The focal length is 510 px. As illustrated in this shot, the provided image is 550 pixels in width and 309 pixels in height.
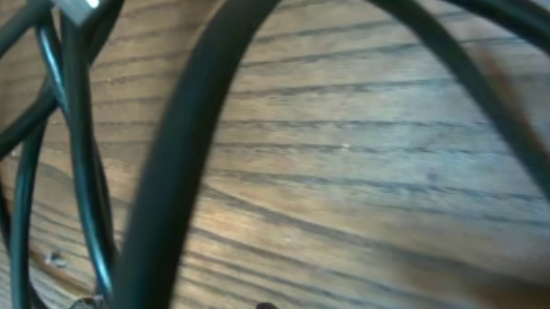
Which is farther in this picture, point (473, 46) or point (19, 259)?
point (19, 259)

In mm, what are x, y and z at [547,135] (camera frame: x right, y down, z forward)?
(51, -4, 108)

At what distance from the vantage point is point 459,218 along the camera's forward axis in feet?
0.380

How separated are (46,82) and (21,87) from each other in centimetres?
2.8

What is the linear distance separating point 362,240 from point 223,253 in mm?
40

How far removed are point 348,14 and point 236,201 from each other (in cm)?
5.7

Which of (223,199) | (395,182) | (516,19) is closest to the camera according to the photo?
(516,19)

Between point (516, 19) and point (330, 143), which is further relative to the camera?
point (330, 143)

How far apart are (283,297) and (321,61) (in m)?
0.062

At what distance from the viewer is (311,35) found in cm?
12.8

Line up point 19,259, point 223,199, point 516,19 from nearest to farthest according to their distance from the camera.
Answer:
point 516,19 < point 223,199 < point 19,259

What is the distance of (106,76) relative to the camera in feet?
0.534

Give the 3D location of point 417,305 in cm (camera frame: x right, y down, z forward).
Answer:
(3.1, 3.4, 12.1)

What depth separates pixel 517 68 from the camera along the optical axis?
109 millimetres

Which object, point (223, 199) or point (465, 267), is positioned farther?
point (223, 199)

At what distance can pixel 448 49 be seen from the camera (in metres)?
0.112

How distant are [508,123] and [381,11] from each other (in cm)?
3.6

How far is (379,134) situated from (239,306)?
0.203 ft

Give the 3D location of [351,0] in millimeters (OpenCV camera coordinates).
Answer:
(17, -36, 123)

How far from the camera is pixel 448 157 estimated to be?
0.381ft

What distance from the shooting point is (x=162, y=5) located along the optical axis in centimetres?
14.9

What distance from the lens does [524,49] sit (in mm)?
108

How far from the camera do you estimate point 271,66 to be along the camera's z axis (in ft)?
0.440
